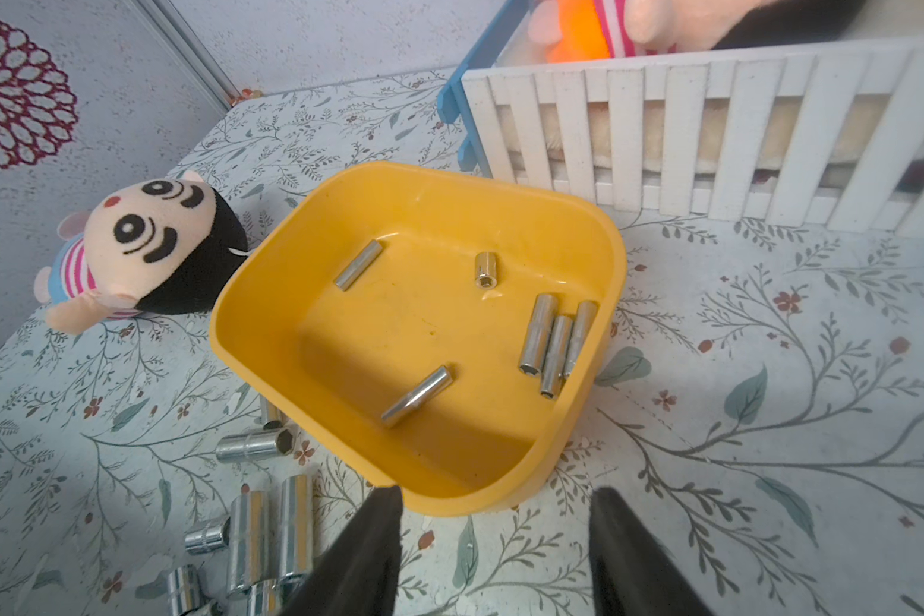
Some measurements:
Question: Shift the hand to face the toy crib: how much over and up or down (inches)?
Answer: right 6.6 / up 3.4

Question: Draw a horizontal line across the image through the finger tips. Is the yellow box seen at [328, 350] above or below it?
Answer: above

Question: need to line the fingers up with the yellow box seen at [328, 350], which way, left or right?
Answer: left

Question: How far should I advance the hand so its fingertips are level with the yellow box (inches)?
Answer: 7.2

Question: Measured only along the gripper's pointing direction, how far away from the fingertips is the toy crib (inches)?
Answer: 5.3

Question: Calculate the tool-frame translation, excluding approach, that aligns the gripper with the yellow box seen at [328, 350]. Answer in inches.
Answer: left 4.9 / down 3.4

